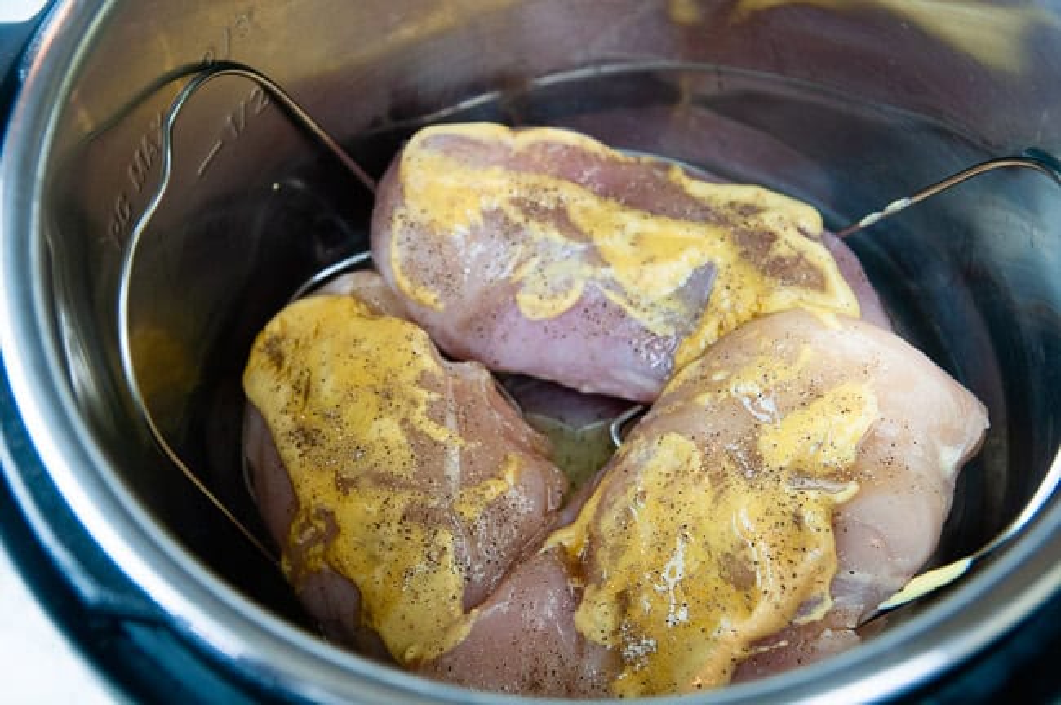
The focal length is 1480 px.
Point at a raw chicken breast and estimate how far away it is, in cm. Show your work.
Pixel: (740, 521)
Opposite edges: (485, 687), (950, 379)
Size in pixels = sqrt((950 - 485)**2 + (687 - 379)**2) = 558 px
Physical size ~ 16.5 cm
Depth = focal length * physical size / size in pixels = 1480 * 16.5 / 558 = 43.8 cm
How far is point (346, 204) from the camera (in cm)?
57.8
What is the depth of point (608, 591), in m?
0.434
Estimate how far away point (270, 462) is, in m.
0.479
